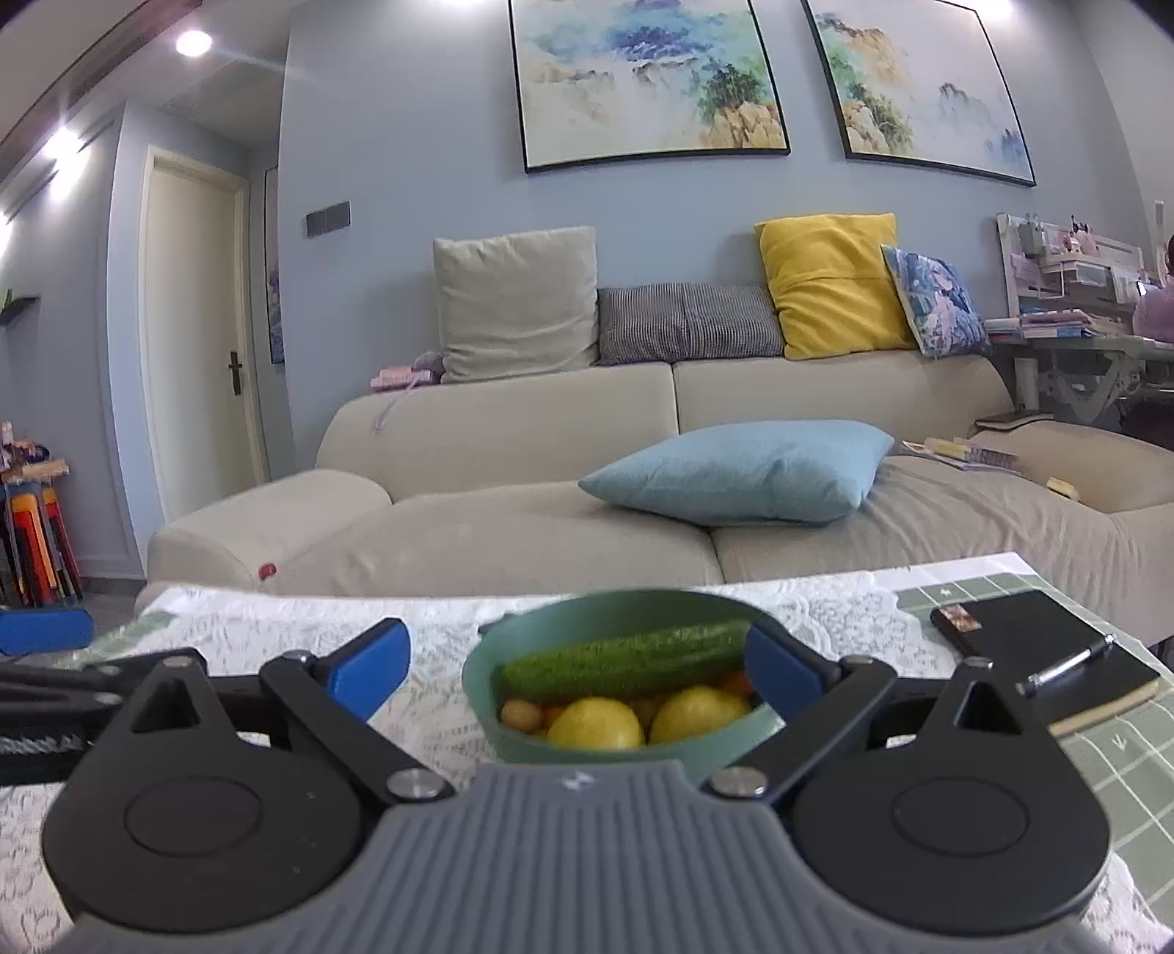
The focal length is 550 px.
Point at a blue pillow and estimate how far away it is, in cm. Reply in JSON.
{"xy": [808, 472], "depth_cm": 70.4}
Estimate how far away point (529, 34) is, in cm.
129.0
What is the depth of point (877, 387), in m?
1.243
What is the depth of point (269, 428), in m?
2.789
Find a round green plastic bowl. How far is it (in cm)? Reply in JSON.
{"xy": [577, 621], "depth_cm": 39.8}
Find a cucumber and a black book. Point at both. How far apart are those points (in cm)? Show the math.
Cucumber: at (625, 667), depth ~ 30.9 cm
Black book: at (1025, 634), depth ~ 34.5 cm
Difference across the image ~ 35.6 cm
Depth difference = 34.5 - 30.9 = 3.6 cm
Distance = sqrt(difference across the image**2 + depth difference**2) = sqrt(35.6**2 + 3.6**2) = 35.8 cm
